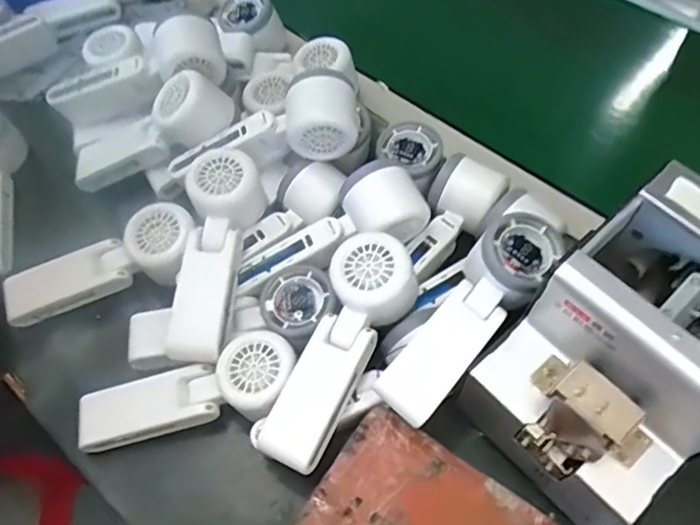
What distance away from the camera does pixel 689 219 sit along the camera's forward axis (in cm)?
34.3

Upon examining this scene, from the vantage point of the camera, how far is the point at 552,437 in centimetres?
34.6

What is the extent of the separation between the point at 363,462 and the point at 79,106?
42.7 cm

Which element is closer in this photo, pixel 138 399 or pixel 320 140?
pixel 138 399

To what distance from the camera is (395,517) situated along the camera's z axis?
359 mm

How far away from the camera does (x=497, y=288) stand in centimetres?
39.8

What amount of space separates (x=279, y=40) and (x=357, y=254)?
328mm

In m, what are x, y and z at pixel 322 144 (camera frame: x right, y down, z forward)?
(-0.022, -0.097, 0.465)

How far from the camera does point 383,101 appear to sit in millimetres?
618

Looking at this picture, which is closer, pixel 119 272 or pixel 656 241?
pixel 656 241

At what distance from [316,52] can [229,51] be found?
0.088 metres

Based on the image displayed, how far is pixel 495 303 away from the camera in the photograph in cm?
39.4

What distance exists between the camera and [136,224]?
455 mm

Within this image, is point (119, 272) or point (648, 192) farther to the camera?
point (119, 272)

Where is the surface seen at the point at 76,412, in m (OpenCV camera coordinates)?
(-0.207, 0.113, 0.429)

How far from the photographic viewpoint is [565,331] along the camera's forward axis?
1.232 ft

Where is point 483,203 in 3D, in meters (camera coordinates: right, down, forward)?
(0.113, -0.049, 0.479)

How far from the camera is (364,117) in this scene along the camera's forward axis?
51.8cm

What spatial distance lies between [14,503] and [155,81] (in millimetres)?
819

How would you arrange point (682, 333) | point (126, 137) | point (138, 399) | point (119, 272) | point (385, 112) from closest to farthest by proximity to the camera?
1. point (682, 333)
2. point (138, 399)
3. point (119, 272)
4. point (126, 137)
5. point (385, 112)

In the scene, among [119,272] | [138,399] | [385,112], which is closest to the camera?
[138,399]

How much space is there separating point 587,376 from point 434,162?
0.230 m

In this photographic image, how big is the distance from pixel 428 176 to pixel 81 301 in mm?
308
